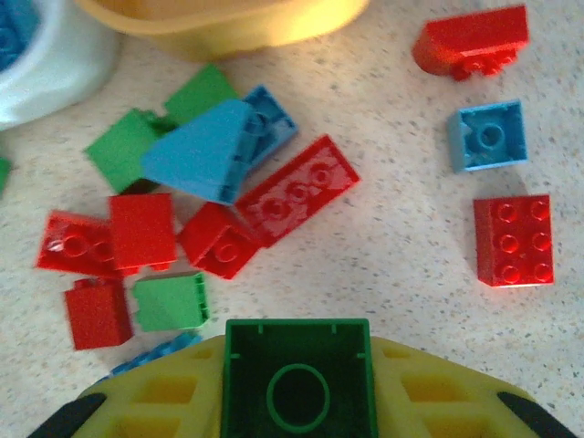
<question>If the blue brick at (202, 160) slid steadily rightward across the picture while the blue lego at (485, 132) stayed put, would their side-to-side gap shrink at first?</question>
<answer>yes</answer>
<question>Of the green brick at (171, 301) and the blue lego at (485, 132), how many sit further left in the photo than the blue lego at (485, 132): none or one?</question>
<answer>one</answer>
<question>If a crop mistakenly cut the blue brick at (202, 160) out of the photo, which half was kept, right or left?</question>
<answer>right</answer>
<question>In a top-to-bottom list of what's in the photo, would the green brick at (171, 301) be placed ahead of the blue brick at (202, 160)?</question>
<answer>no</answer>
